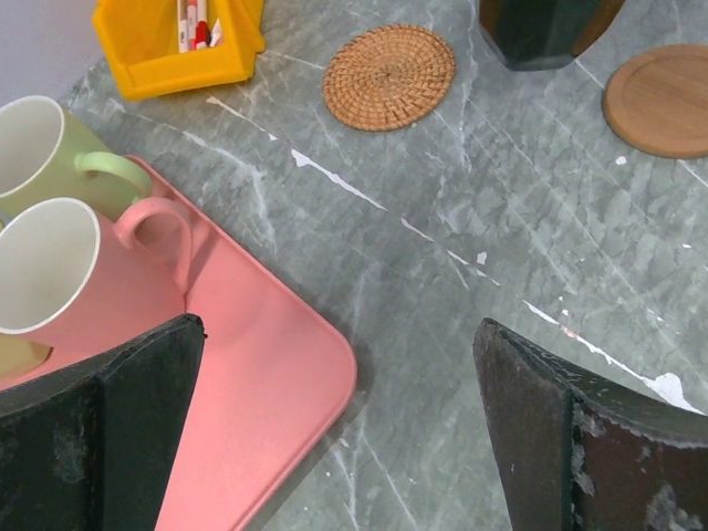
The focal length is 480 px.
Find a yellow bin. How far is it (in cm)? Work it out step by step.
Position in the image: (155, 71)
Endpoints: (104, 50), (262, 50)
Apparent span = 262 - 104 = 158 px
True span ≈ 13.1 cm
Distance = focal length · true span / apparent span = 480 · 13.1 / 158 = 39.8 cm
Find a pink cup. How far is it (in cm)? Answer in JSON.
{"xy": [84, 290], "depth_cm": 24.9}
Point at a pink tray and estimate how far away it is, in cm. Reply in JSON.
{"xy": [276, 382], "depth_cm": 31.0}
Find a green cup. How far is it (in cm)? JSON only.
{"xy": [12, 155], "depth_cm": 33.7}
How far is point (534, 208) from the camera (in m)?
0.313
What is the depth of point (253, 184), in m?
0.380
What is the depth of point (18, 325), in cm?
26.4
